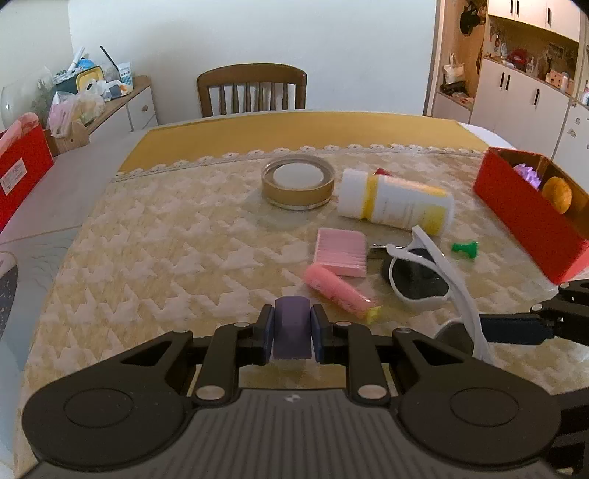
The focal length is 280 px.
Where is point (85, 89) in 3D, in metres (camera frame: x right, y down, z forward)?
(-0.658, -0.501, 0.589)

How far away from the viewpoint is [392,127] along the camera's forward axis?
1.442 feet

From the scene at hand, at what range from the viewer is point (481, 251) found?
0.227 metres

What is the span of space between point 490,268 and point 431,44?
130.0 centimetres

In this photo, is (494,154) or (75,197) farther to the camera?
(75,197)

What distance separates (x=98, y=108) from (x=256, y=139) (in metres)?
0.530

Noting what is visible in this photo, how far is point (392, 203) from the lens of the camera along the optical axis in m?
0.222

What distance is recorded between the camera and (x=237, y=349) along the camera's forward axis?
0.301 feet

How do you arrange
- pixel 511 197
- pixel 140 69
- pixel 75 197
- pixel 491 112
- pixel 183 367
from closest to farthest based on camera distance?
pixel 183 367
pixel 511 197
pixel 75 197
pixel 140 69
pixel 491 112

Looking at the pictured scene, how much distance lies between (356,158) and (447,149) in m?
0.186

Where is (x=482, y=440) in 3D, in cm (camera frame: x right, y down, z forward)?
(3.7, 3.8, 3.4)

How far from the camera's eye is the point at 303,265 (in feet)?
0.717

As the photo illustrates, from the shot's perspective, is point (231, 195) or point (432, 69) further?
point (432, 69)

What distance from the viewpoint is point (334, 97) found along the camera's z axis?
1094mm

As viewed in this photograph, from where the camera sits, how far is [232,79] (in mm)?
919

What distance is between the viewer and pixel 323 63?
3.194 ft

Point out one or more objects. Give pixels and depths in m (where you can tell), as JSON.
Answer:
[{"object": "pink highlighter", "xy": [337, 289], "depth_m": 0.185}, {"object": "tape roll", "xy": [298, 181], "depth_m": 0.270}, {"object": "red box", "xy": [530, 217]}, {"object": "wooden chair", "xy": [252, 73], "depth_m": 0.898}, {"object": "green peg", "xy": [465, 248], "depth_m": 0.220}, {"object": "purple block", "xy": [291, 325], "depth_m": 0.138}]

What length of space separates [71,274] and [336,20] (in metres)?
1.208
